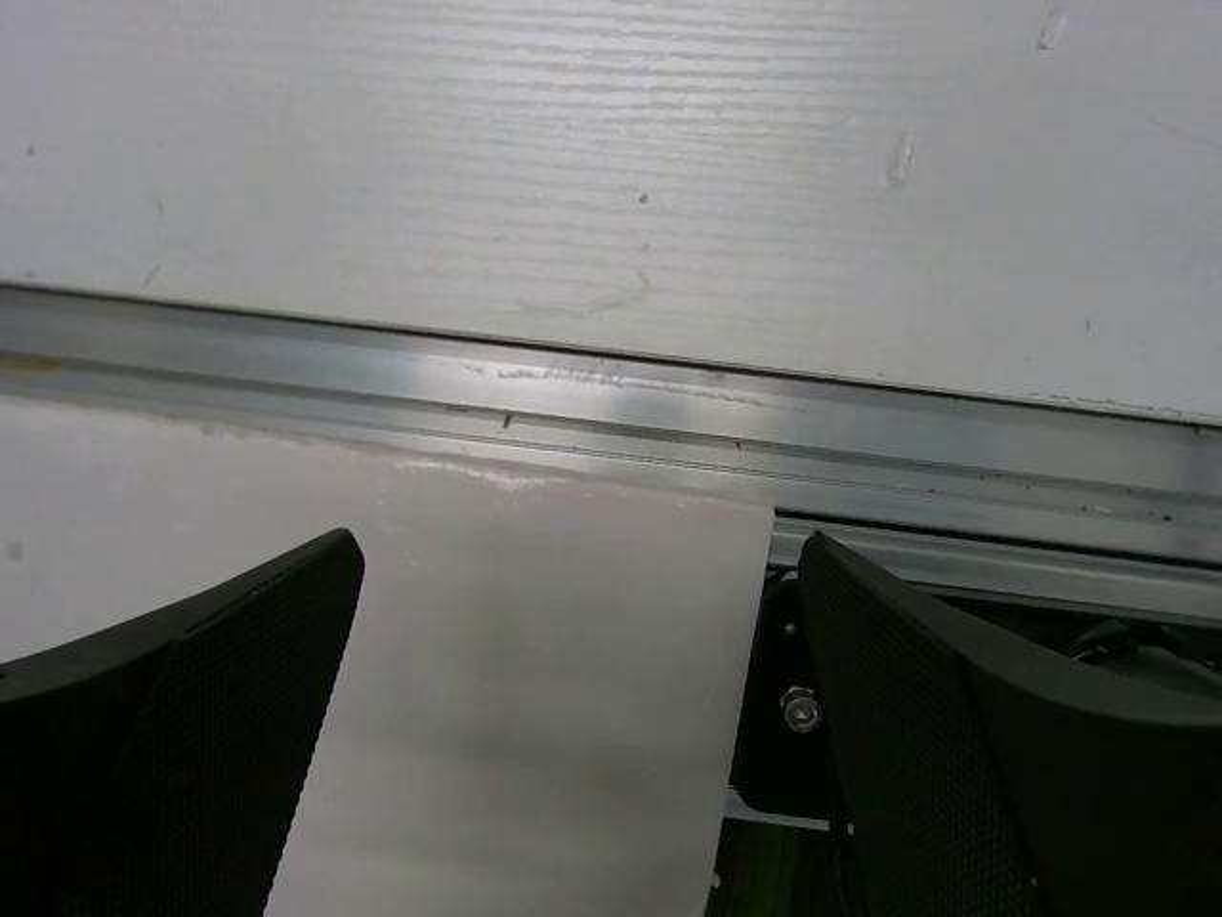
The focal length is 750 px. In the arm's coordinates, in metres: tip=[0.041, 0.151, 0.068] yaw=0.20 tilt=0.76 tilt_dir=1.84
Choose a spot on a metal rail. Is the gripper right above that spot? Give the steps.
Metal rail: at (611, 411)
Going straight down, the gripper lands at: (601, 504)
Error right in the picture: about 0.002 m
Error up in the picture: about 0.025 m
Picture right, in the arm's axes = (cos(yaw), sin(yaw)) = (cos(0.20), sin(0.20)) = (0.980, 0.199)
Picture up, in the arm's axes = (-sin(yaw), cos(yaw)) = (-0.199, 0.980)
Move = error right * picture right + error up * picture up = 0.002 * (0.980, 0.199) + 0.025 * (-0.199, 0.980) = (-0.003, 0.025) m
Goal = tip + move = (0.041, 0.151) + (-0.003, 0.025) = (0.038, 0.176) m
Distance to move = sqrt((-0.003)^2 + 0.025^2) = 0.025 m
Lined up (within 0.02 m)? 0.025 >= 0.02, so no
